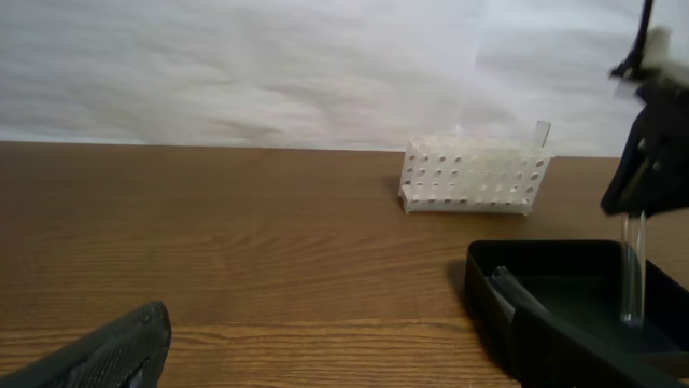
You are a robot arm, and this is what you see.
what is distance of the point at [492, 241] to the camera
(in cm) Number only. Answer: 35.4
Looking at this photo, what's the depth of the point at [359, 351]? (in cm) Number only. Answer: 28.5
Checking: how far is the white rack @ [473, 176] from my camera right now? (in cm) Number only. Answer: 46.2
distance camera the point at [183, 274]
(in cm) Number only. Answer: 34.9
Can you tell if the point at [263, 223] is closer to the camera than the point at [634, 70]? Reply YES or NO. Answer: NO.
